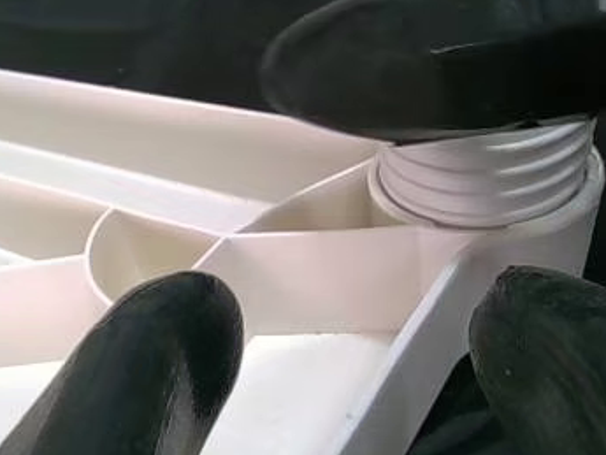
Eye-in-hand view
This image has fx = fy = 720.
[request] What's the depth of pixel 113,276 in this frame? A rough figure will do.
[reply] 7 in
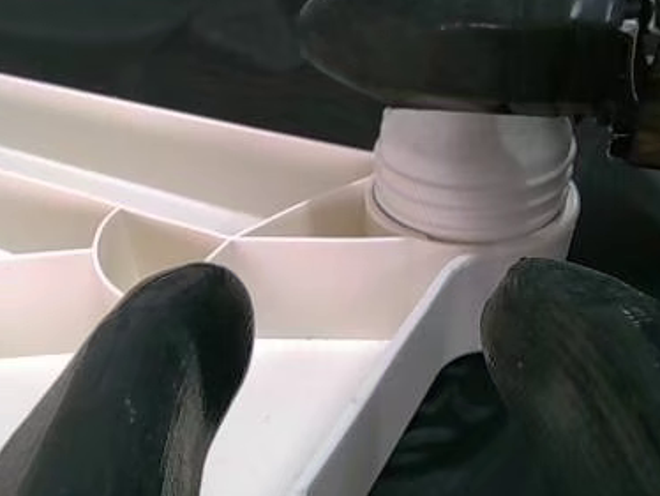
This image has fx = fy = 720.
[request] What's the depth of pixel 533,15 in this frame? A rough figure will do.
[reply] 5 in
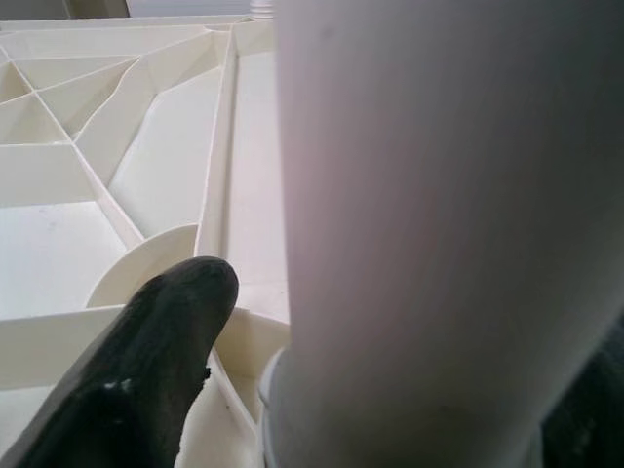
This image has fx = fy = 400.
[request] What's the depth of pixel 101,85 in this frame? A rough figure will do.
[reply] 12 in
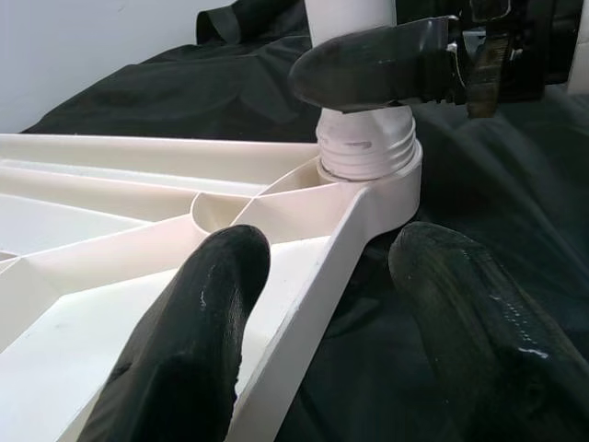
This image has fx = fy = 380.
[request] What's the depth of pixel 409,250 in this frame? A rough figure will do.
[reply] 4 in
